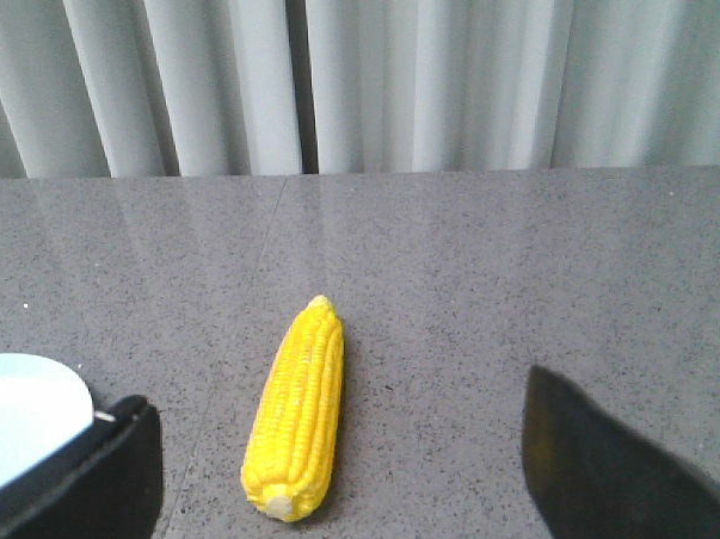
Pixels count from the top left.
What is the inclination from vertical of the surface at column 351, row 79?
1°.
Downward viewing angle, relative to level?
34°.
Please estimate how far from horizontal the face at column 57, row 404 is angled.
32°.
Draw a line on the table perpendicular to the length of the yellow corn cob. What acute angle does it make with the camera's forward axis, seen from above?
84°.
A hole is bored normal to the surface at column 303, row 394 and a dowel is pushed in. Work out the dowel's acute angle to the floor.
73°.
